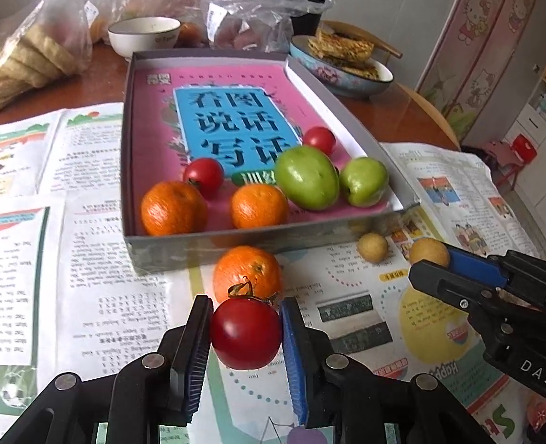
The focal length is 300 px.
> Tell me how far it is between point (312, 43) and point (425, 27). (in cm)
132 cm.
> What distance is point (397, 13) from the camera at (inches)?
43 in.
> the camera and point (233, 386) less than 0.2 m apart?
Yes.
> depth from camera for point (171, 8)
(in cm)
40 cm.
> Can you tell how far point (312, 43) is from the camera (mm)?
431 mm.
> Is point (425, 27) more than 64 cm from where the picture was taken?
Yes.
